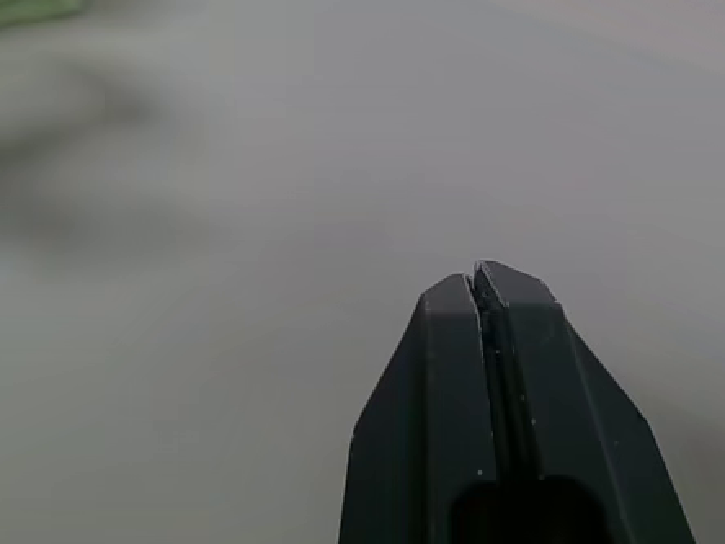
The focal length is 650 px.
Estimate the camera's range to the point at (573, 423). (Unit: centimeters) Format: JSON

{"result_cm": 6}

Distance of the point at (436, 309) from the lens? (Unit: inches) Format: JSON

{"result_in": 3}

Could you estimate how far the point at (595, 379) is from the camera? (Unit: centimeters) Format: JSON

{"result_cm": 7}

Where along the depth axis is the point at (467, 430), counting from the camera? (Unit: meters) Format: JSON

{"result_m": 0.06}

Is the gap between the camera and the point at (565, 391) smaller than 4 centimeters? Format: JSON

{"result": false}

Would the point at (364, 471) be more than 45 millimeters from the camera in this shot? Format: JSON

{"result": true}

